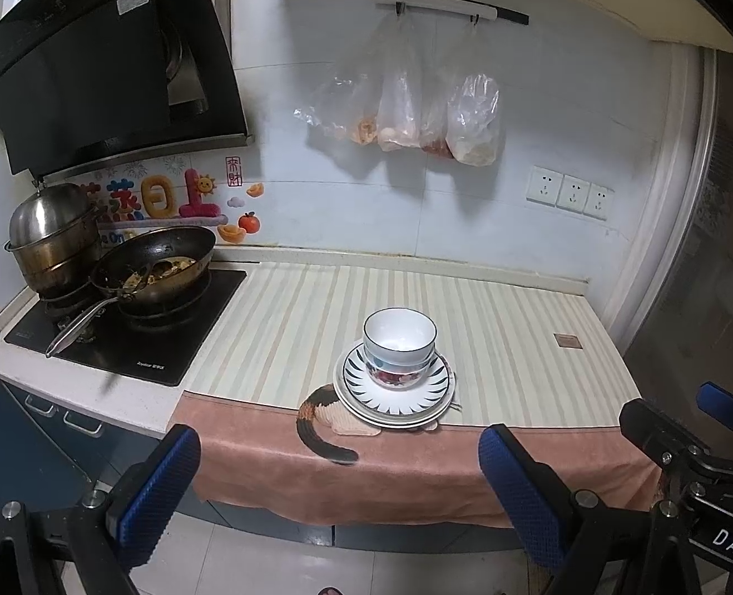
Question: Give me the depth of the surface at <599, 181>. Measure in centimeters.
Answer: Roughly 74.5 cm

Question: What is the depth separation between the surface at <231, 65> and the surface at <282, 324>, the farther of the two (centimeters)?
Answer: Roughly 20.9 cm

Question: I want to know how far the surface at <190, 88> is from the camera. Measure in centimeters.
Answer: Roughly 59.4 cm

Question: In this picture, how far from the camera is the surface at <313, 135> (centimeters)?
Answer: Roughly 76.2 cm

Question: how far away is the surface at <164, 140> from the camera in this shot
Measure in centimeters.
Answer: Roughly 67.6 cm

